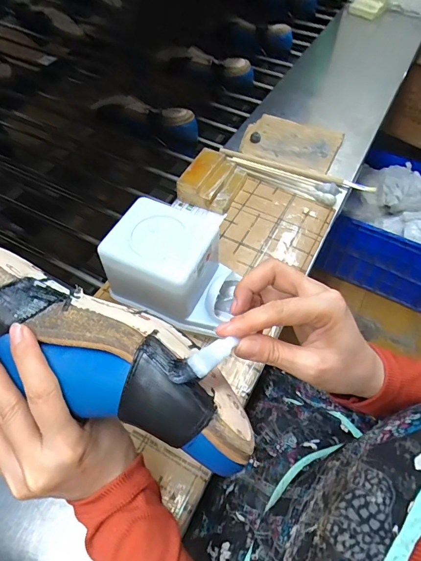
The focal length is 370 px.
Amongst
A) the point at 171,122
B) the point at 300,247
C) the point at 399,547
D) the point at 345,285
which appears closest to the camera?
the point at 399,547

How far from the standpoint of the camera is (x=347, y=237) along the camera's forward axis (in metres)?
1.29

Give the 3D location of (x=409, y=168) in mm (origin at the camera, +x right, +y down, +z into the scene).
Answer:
(754, -424, 1396)

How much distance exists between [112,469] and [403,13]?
130.0 centimetres

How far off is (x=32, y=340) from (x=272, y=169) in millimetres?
521

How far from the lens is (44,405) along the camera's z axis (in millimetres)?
209

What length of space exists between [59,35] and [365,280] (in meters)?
1.28

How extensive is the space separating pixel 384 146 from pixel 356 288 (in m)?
0.54

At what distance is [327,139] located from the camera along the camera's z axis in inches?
26.66

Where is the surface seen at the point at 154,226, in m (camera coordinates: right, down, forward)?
(-0.067, -0.065, 0.443)

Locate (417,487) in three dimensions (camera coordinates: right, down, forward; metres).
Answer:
(0.105, 0.105, 0.187)

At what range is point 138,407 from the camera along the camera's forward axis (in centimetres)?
21.0

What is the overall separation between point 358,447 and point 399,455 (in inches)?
1.69

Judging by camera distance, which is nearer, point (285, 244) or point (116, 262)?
point (116, 262)

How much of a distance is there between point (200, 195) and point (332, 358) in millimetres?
373

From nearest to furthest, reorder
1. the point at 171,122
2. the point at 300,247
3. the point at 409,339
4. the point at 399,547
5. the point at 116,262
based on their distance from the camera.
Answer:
the point at 399,547
the point at 116,262
the point at 300,247
the point at 171,122
the point at 409,339

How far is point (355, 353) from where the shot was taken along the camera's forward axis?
0.25 meters

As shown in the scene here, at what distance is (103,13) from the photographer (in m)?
1.08

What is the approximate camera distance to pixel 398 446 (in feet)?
0.70

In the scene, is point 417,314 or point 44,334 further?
point 417,314

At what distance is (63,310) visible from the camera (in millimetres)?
238

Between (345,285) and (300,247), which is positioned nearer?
(300,247)

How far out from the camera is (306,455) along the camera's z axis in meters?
0.38
